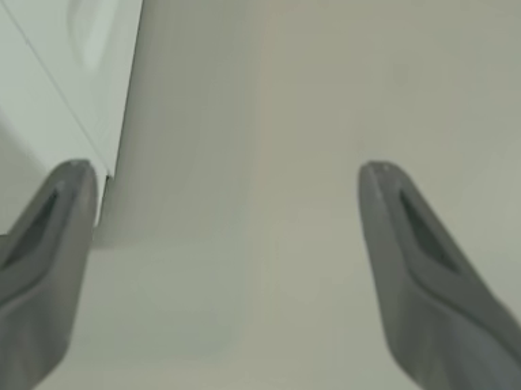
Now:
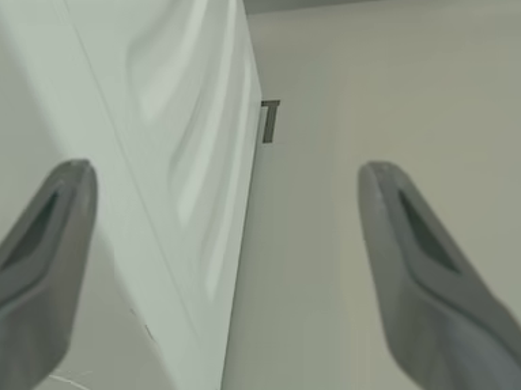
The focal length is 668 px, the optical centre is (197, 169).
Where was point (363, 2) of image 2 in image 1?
out of view
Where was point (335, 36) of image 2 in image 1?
out of view
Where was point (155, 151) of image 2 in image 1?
out of view
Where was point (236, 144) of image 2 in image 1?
out of view
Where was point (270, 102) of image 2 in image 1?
out of view
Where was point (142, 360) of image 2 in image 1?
out of view
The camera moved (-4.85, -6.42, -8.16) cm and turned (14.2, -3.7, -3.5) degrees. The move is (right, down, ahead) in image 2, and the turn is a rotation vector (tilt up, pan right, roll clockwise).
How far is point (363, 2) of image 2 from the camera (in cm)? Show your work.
Same point in image 1: out of view, so can't triangulate
Estimated depth ~ 98.6 cm
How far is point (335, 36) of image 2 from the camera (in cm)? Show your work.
Same point in image 1: out of view, so can't triangulate
Estimated depth ~ 93.3 cm
